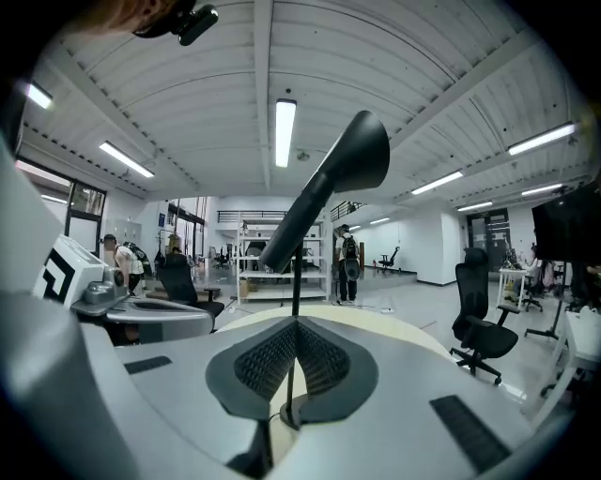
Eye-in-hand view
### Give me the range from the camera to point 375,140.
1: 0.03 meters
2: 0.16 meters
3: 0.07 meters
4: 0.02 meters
2

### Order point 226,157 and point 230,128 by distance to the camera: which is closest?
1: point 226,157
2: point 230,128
2

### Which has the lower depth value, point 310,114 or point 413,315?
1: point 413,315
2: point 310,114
2

